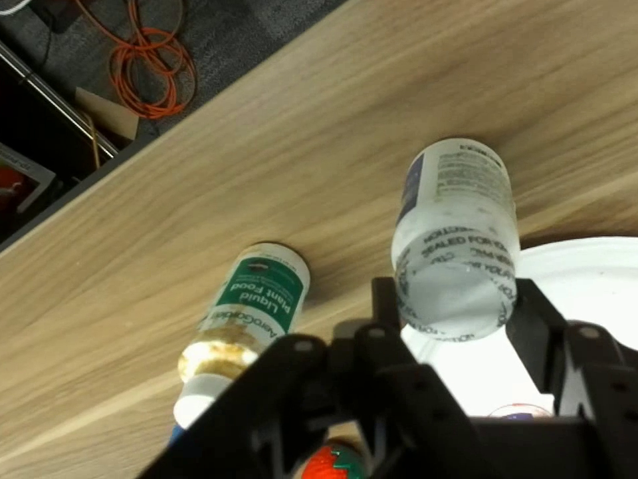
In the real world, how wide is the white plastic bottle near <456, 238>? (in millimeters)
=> approx. 43 mm
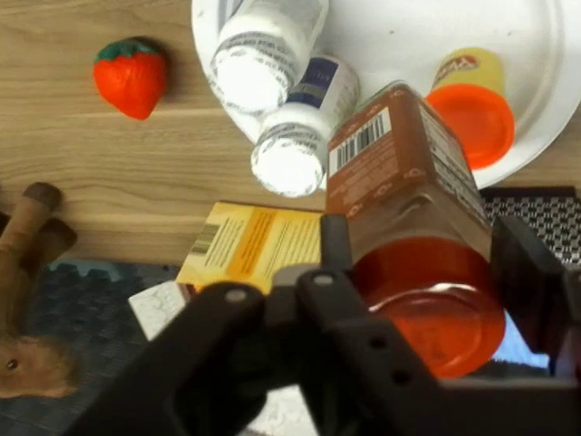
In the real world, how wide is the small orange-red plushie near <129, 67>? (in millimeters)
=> approx. 45 mm
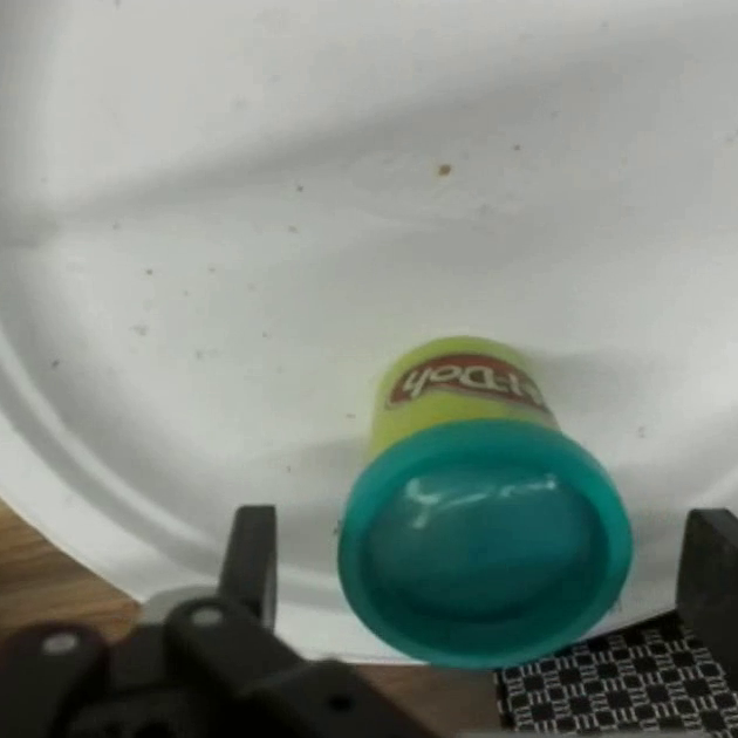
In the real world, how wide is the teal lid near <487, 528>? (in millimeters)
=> approx. 49 mm
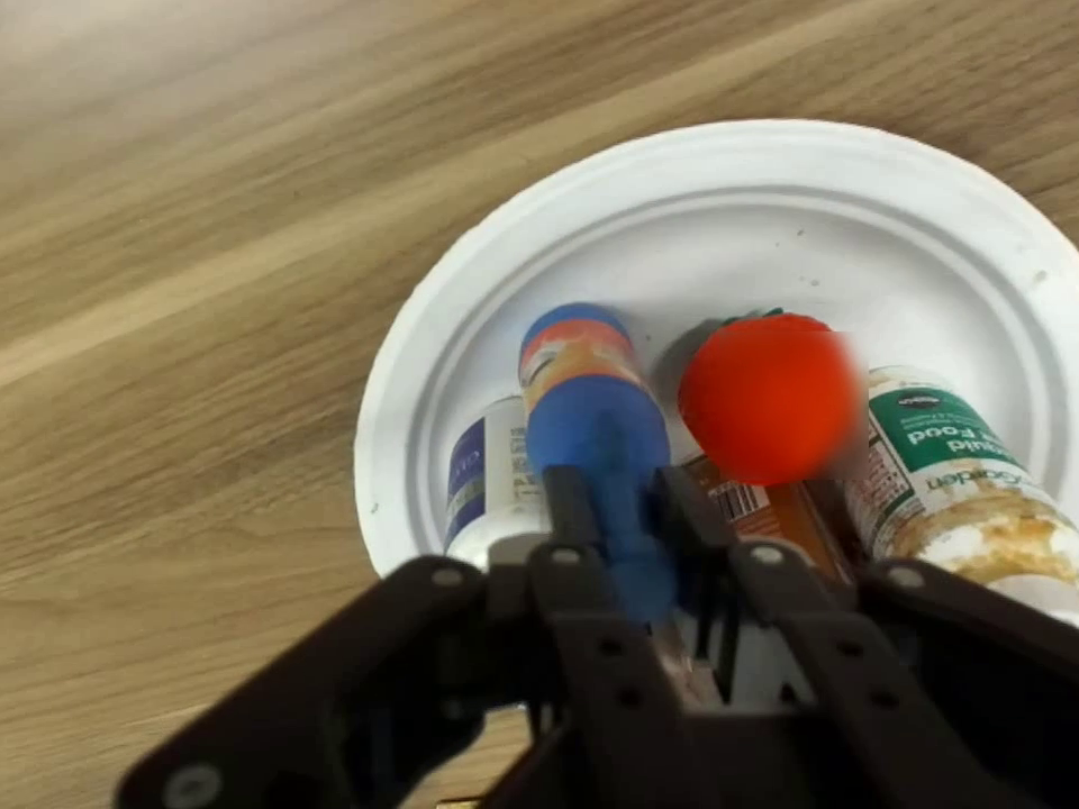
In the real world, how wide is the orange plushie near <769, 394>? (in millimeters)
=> approx. 44 mm
